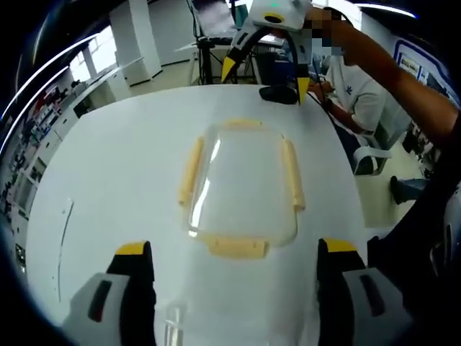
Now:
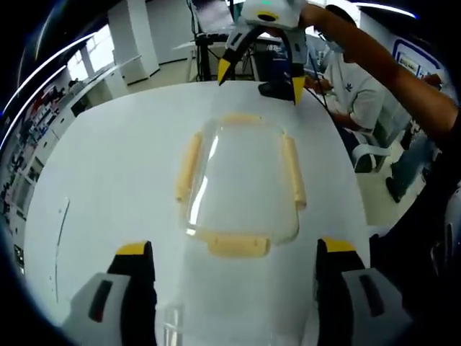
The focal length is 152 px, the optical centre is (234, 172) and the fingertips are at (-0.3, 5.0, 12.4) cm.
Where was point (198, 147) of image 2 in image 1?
[200, 152]
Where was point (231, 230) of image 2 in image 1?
[231, 232]
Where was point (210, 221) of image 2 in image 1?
[212, 224]
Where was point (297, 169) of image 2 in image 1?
[296, 173]
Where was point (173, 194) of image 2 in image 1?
[175, 198]
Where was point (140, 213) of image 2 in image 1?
[143, 215]
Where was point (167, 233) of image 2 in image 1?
[170, 235]
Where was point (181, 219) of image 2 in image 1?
[183, 222]
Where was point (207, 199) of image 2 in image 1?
[209, 202]
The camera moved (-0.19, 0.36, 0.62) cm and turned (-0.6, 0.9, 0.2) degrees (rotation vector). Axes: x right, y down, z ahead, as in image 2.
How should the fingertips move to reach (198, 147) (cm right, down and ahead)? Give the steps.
In image 1: (200, 152)
Lens distortion: small
Without the rotation = (200, 152) rotated by (0.6, -0.9, -0.2) degrees = (197, 150)
Disparity in y = 150 - 147 = 3 px, too small to triangulate
Depth ≈ 23.2 cm
Right of the camera = (x - centre x) · depth / focal length = (198 - 234) · 23.2 / 152 = -5.5 cm
Down from the camera = (y - centre y) · depth / focal length = (147 - 172) · 23.2 / 152 = -3.8 cm
Offset = (right, down, depth) - fingertips = (-5.5, -3.8, 23.2) - (-0.3, 5.0, 12.4) = (-5.2, -8.8, 10.8) cm
Is that point where the fingertips would close? no
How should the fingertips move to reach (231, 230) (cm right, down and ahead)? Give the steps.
In image 1: (231, 232)
Lens distortion: small
Without the rotation = (231, 232) rotated by (0.6, -0.9, -0.2) degrees = (229, 230)
Disparity in x = 229 - 231 = -2 px, too small to triangulate
Depth ≈ 16.4 cm
Right of the camera ≈ -0.3 cm
Down from the camera ≈ 6.6 cm
Offset = (right, down, depth) - fingertips = (-0.3, 6.6, 16.4) - (-0.3, 5.0, 12.4) = (0.0, 1.6, 4.0) cm
Is that point where the fingertips would close? no
